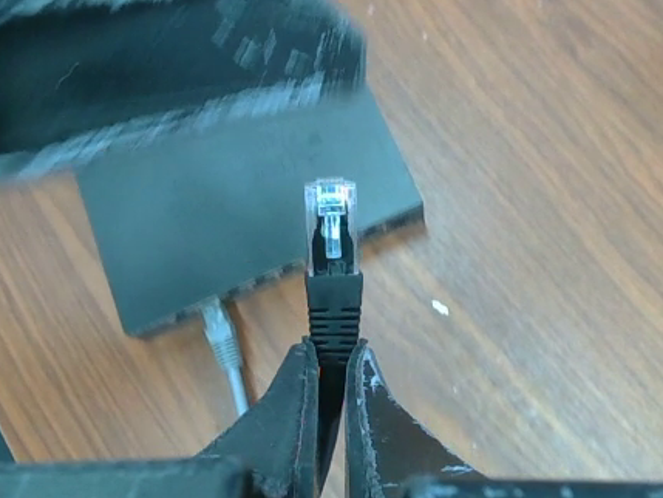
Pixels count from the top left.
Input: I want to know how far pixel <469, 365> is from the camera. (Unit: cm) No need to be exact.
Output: Seen from the camera, pixel <469, 365> lies at a depth of 29 cm.
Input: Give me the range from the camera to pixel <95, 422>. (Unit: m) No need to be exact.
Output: In camera coordinates, pixel <95, 422> has a depth of 0.31 m.
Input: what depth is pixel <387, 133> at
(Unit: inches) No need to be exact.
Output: The estimated depth of pixel <387, 133> from the camera is 12 in.
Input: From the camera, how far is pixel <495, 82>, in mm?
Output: The camera is separated from pixel <495, 82> by 325 mm.
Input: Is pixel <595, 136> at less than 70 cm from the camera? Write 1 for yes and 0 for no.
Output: 1
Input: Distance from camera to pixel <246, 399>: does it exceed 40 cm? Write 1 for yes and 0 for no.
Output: 0
